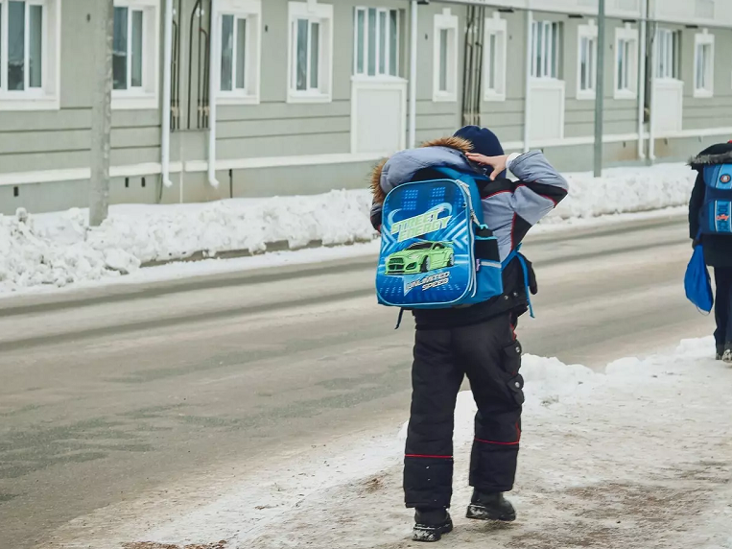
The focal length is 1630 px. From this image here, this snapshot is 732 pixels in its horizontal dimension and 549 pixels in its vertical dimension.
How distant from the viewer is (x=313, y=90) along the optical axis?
28.4 metres

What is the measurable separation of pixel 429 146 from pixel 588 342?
21.0ft

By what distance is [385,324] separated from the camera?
44.3ft

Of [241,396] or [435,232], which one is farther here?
[241,396]

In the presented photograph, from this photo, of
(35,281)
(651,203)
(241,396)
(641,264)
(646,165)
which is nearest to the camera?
(241,396)

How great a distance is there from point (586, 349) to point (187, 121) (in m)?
13.7

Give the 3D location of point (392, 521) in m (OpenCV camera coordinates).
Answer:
(0.11, 1.02, 6.72)

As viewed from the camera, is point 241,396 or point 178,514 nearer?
point 178,514

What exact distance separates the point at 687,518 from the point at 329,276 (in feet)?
34.8

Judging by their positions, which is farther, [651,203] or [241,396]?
[651,203]

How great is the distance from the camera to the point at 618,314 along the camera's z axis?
14.5m

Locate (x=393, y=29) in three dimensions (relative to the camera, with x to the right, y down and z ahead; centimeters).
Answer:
(52, -461, 3064)

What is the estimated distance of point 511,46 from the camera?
114ft

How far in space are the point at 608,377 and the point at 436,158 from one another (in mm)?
4183

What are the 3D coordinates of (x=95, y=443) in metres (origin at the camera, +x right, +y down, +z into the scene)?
(-1.43, 0.89, 8.60)

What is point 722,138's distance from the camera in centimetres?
4772

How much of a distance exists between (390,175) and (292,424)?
3074 mm

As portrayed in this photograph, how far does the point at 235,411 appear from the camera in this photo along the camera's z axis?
31.5 ft

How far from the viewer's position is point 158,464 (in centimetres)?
817

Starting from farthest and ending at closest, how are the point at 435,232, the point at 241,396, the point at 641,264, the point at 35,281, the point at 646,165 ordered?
1. the point at 646,165
2. the point at 641,264
3. the point at 35,281
4. the point at 241,396
5. the point at 435,232

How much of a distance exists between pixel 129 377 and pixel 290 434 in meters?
2.05

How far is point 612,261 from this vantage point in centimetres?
1956

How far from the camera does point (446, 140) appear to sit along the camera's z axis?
661 centimetres
